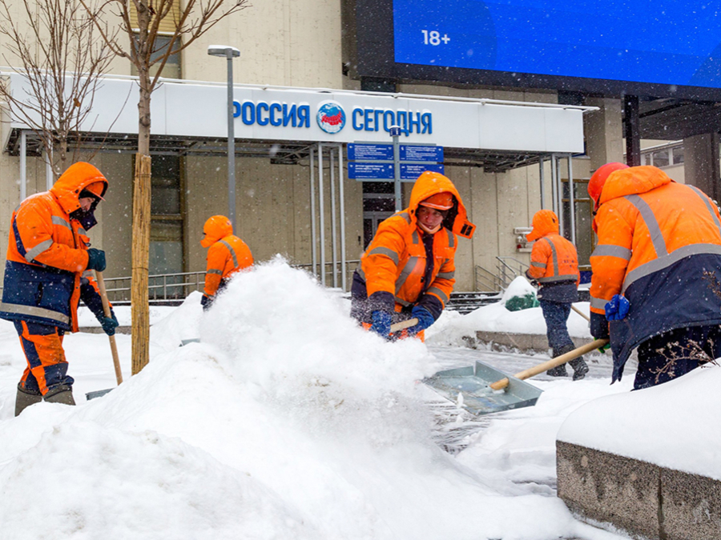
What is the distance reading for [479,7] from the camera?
1912 cm

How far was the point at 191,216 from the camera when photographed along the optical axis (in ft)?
58.1

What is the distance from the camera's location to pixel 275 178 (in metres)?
18.8

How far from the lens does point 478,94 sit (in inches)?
836

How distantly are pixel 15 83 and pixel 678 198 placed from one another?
12714 millimetres

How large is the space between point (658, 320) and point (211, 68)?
16.3m

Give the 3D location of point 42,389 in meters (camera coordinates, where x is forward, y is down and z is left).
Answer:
(4.29, 0.75, 2.00)

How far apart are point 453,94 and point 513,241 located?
4748 millimetres

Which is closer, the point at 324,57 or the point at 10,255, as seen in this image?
the point at 10,255

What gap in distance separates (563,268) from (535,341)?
270 centimetres

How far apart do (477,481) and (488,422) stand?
161 cm

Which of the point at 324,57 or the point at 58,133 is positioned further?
the point at 324,57

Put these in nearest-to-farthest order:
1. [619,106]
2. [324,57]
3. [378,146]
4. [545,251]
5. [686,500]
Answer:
1. [686,500]
2. [545,251]
3. [378,146]
4. [324,57]
5. [619,106]

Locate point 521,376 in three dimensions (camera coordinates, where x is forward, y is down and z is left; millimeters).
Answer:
(4065, 616, -931)

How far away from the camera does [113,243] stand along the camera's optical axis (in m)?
17.1

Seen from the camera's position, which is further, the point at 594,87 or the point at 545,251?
the point at 594,87

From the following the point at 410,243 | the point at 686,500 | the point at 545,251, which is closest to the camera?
the point at 686,500

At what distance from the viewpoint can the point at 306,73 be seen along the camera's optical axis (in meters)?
18.7

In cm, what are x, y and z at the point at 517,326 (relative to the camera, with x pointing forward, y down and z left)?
(1035, 83, -231)

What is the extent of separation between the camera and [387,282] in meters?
4.10

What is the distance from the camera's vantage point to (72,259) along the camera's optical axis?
14.2ft

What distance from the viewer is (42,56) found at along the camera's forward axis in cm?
1608

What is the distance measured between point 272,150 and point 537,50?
8.27 metres
